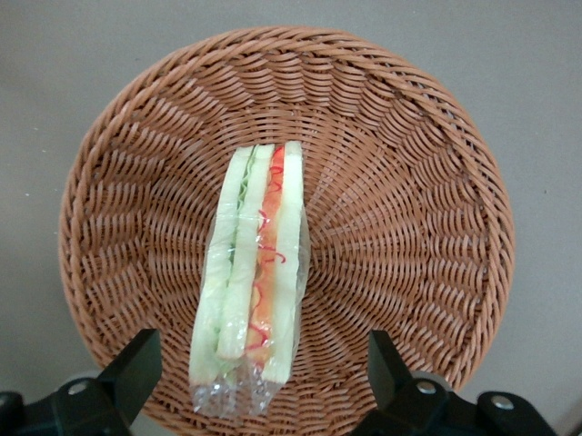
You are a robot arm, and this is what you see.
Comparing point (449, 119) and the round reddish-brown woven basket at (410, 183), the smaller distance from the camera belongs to point (449, 119).
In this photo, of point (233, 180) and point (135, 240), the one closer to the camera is point (233, 180).
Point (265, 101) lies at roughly 9.8 in from the camera.
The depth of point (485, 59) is 9.9 in.
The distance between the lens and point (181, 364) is 10.8 in.
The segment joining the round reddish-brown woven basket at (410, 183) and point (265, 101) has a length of 4.7 in.
